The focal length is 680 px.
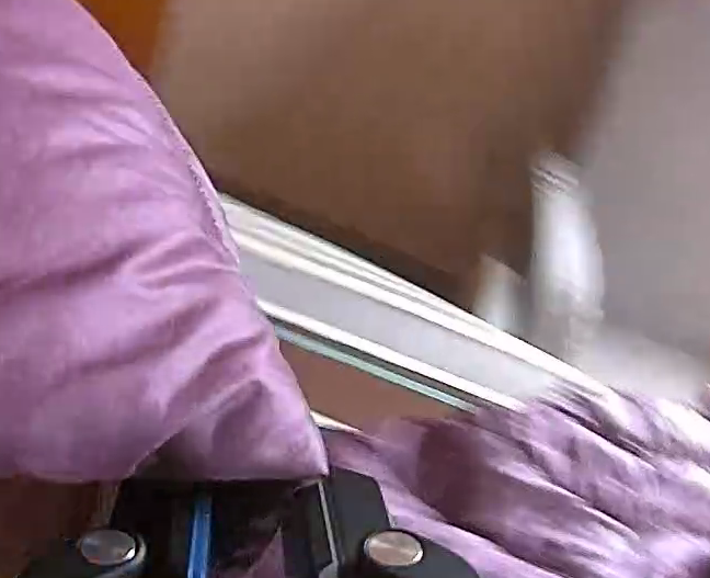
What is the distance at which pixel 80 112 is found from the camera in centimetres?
9.9

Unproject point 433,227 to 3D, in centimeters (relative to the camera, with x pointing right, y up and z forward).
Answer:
(17.2, 13.1, 145.2)

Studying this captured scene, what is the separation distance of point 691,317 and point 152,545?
1.077 meters

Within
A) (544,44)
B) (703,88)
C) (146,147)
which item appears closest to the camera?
(146,147)

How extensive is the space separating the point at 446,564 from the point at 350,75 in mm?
1393

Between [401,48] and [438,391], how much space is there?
112.0 cm

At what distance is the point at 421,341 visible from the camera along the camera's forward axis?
0.381 meters

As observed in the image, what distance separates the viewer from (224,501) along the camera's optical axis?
0.307 ft

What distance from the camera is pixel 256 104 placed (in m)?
1.471

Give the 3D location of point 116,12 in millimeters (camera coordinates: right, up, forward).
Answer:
(-481, 576, 1247)

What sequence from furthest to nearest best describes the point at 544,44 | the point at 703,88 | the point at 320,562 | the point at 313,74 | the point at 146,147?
1. the point at 313,74
2. the point at 544,44
3. the point at 703,88
4. the point at 146,147
5. the point at 320,562

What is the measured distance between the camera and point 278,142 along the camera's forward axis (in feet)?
4.884

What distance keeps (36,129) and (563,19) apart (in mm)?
1297

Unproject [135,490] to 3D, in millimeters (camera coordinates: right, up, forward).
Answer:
(-29, -28, 85)

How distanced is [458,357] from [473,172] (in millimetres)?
1052

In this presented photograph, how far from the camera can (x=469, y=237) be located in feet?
4.694

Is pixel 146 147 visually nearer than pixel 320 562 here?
No

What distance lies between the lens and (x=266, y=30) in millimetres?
1394

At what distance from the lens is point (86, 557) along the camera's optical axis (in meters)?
0.067

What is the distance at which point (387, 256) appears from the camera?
1494mm

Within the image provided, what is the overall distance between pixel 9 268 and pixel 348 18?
1.366 metres

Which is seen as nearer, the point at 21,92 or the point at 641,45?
the point at 21,92

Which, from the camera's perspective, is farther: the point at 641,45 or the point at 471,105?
the point at 471,105
